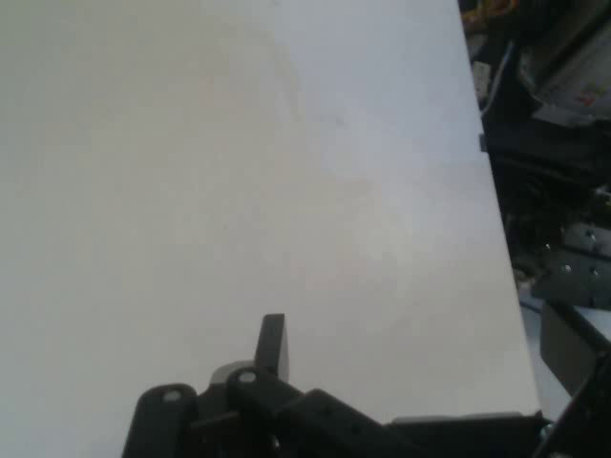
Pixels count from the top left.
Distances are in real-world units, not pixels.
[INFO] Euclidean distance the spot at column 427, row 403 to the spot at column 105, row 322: 197 mm
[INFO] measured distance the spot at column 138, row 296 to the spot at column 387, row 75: 219 mm
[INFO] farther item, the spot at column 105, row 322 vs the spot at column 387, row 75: the spot at column 387, row 75
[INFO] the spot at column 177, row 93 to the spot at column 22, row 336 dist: 172 mm
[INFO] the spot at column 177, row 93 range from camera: 373 mm
